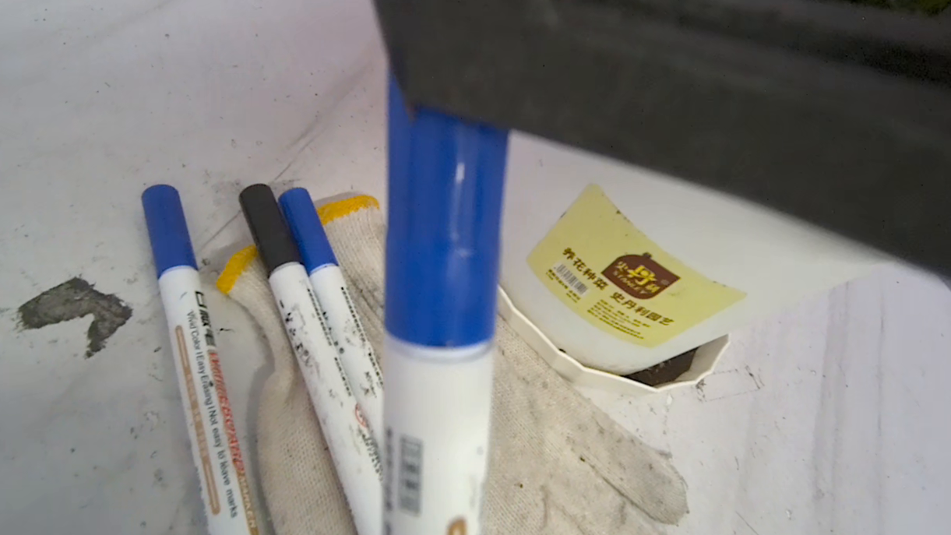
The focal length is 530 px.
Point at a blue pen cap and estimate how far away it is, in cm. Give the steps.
Position in the image: (448, 158)
Edges: (388, 211), (500, 217)
Apparent size = √((500 - 388)² + (217 - 211)²) = 112 px
Physical size ≈ 1.2 cm
Depth = focal length · physical size / apparent size = 530 · 1.2 / 112 = 5.7 cm
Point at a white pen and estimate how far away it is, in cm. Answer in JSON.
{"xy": [344, 424], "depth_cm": 17.6}
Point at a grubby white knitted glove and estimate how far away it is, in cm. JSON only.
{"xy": [582, 492], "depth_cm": 21.4}
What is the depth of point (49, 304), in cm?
17.8
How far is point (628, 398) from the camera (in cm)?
25.3
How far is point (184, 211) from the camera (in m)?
0.212
